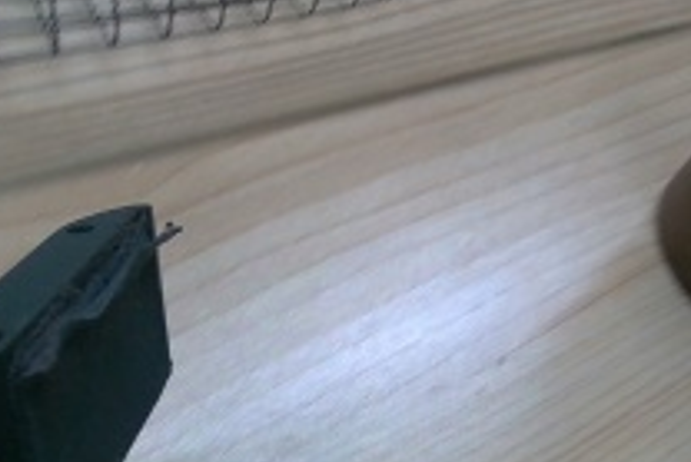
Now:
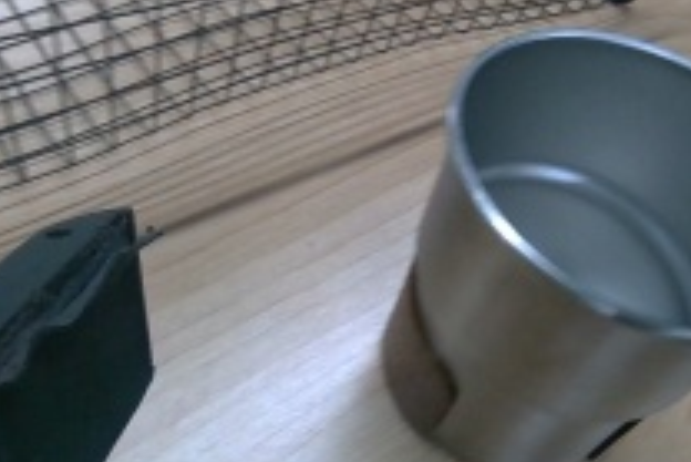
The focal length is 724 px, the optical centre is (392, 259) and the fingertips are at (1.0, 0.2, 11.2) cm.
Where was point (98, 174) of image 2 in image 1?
[365, 23]
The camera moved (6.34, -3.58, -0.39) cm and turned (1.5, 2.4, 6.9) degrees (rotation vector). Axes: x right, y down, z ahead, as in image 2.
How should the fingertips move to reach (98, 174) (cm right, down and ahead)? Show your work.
In image 1: (365, 23)
Lens distortion: small
With the camera's turn undone = (365, 23) rotated by (-1.5, -2.4, -6.9) degrees = (308, 50)
Disparity in x = 308 − 98 = 210 px
Pixels from centre = 308 − 392 = -84 px
Depth = (focal length × move right − pixels from centre × move ahead) ÷ disparity = (724 × 6.34 − (-84) × (-0.39)) ÷ 210 = (4590.16 − 32.76) ÷ 210 = 4557.4 ÷ 210 = 21.7 cm
Right of the camera = (x − centre x) × depth ÷ focal length = (98 − 392) × 21.7 ÷ 724 = -8.8 cm
Down from the camera = (y − centre y) × depth ÷ focal length = (174 − 259) × 21.7 ÷ 724 = -2.5 cm
From the fingertips = (right, down, depth) − fingertips = (-8.8, -2.5, 21.7) − (1.0, 0.2, 11.2) = (-9.8, -2.7, 10.5) cm
Would the fingertips close on that exact spot? no
